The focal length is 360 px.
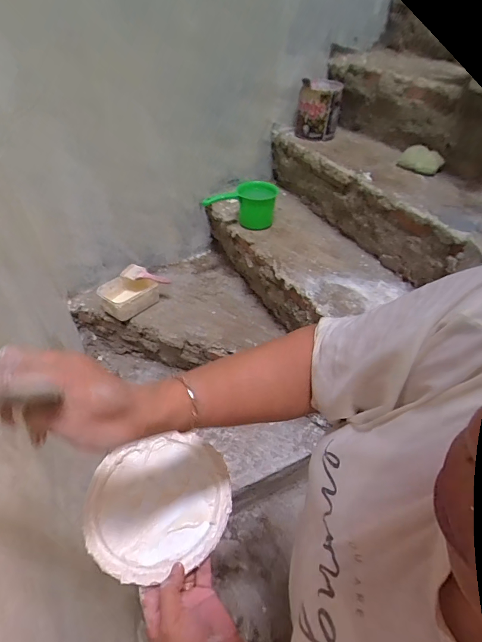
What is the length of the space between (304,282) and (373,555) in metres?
0.785

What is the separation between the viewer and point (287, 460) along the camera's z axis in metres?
1.066

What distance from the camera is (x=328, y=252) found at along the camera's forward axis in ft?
3.655

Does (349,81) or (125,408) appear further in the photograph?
(349,81)

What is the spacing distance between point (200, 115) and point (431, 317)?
3.580ft

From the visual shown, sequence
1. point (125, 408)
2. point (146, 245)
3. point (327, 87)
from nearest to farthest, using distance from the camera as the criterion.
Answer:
point (125, 408) < point (327, 87) < point (146, 245)

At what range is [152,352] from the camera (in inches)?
50.04

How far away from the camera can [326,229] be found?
3.901 ft

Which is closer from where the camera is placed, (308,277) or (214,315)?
(308,277)

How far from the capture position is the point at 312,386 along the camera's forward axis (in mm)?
382

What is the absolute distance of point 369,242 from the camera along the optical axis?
106.7cm

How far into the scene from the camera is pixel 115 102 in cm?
105.2

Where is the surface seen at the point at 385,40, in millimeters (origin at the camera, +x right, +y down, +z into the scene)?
(459, -893, 1158)

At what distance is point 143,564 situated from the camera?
407 mm

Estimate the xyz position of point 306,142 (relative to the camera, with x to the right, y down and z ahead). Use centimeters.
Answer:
(21.1, -57.6, 117.7)

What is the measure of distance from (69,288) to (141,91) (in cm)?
65.9

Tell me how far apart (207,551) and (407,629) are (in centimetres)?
24.3

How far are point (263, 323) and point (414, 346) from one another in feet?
3.005

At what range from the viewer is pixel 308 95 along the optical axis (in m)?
1.126

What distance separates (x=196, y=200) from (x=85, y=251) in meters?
0.427

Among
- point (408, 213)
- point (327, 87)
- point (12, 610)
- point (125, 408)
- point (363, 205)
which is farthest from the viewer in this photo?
point (327, 87)

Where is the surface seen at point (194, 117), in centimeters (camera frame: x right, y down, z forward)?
(-14.1, -62.2, 111.3)

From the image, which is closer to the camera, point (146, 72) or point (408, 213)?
point (408, 213)
